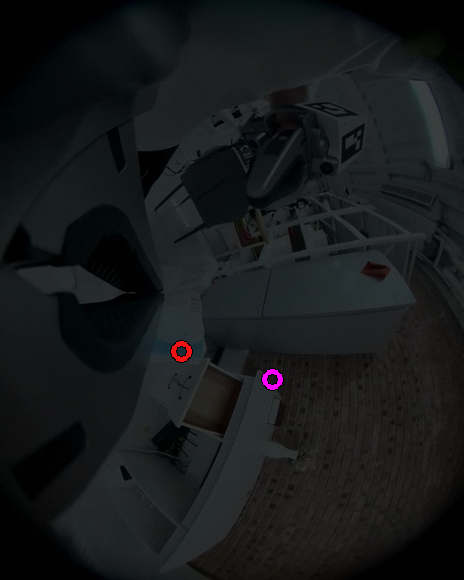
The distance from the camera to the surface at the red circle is 0.123 m.
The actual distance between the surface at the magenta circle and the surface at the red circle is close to 1.197 m.
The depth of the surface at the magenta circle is 1.022 m.
